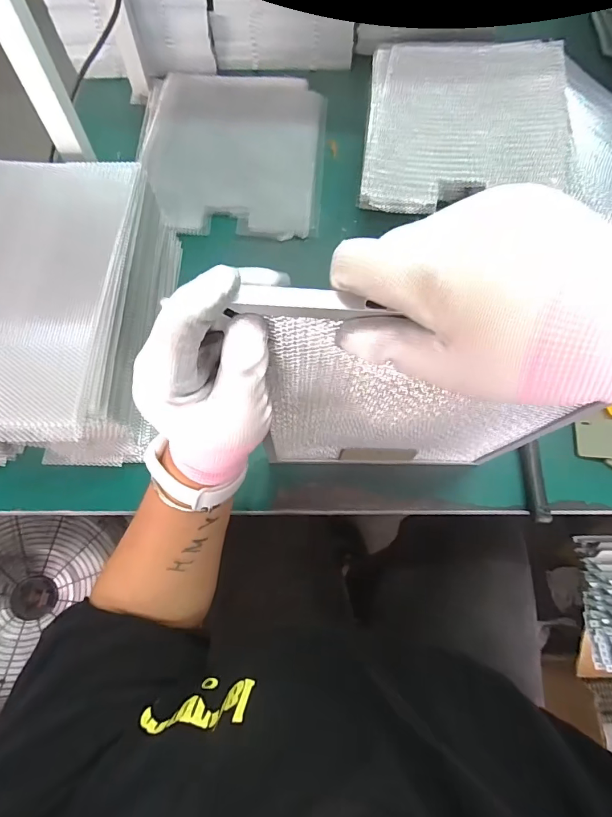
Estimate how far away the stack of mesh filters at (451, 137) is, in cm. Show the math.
Opposite edges: (366, 133), (570, 132)
True size ~ 28.7 cm
Size in the image = sqrt((570 - 366)**2 + (133 - 132)**2) = 204 px
Focal length ~ 430 px
Distance = focal length * true size / size in the image = 430 * 28.7 / 204 = 60.5 cm
